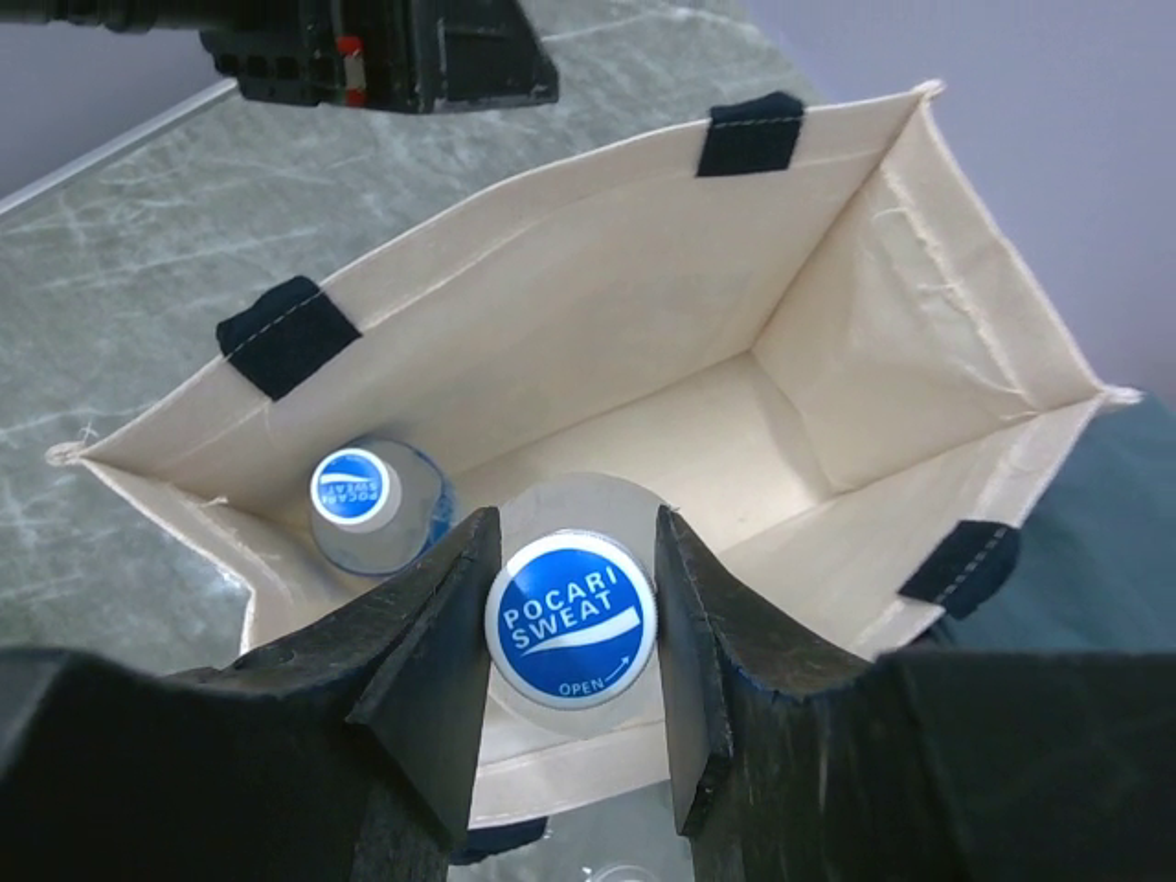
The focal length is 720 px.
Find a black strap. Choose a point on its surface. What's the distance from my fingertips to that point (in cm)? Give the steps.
Where the fingertips would meet: at (576, 526), depth ≈ 14.9 cm
Black strap: at (291, 331), depth ≈ 23.7 cm
Ahead = object depth − fingertip depth = 23.7 − 14.9 = 8.8 cm
Right of the fingertips ≈ -9.7 cm
Down from the fingertips ≈ -5.3 cm
Total distance = √(ahead² + right² + down²) = √(8.8² + (-9.7)² + (-5.3)²) = 14.1 cm
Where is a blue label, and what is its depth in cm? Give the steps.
Location: (574, 623)
Opposite edges: (519, 572), (624, 677)
Size in the image = √((624 − 519)² + (677 − 572)²) = 148 px
Physical size ≈ 2.4 cm
Distance = focal length × physical size ÷ size in the image = 720 × 2.4 ÷ 148 = 11.7 cm
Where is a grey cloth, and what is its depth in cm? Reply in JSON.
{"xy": [1092, 583], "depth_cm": 43.8}
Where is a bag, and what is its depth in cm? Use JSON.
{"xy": [761, 313], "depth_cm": 44.3}
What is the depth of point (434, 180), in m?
0.538
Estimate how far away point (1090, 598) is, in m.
0.438
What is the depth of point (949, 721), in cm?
3.2
